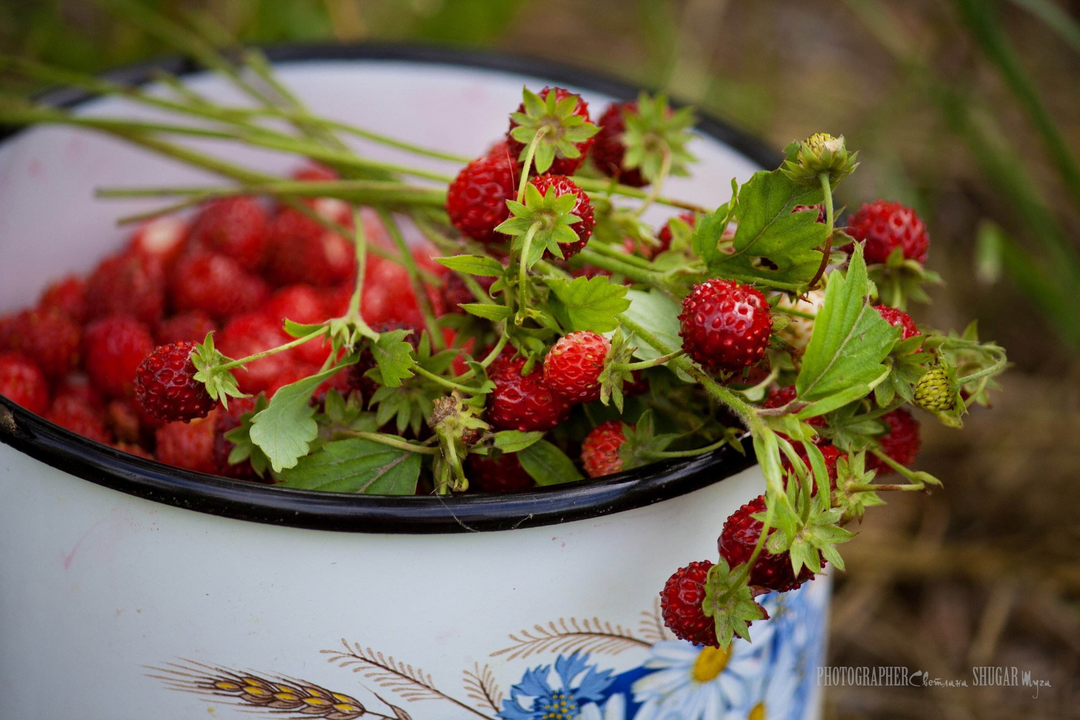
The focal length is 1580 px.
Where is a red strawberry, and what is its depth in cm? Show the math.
Position in the image: (215, 286)
Endpoints: (170, 276), (269, 296)
Apparent size = √((269 - 170)² + (296 - 276)²) = 101 px
Physical size ≈ 1.4 cm
Distance from the camera = focal length × physical size / apparent size = 1580 × 1.4 / 101 = 21.9 cm
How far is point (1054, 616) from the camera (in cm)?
26.7
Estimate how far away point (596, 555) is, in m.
0.152
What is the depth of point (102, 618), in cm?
15.4
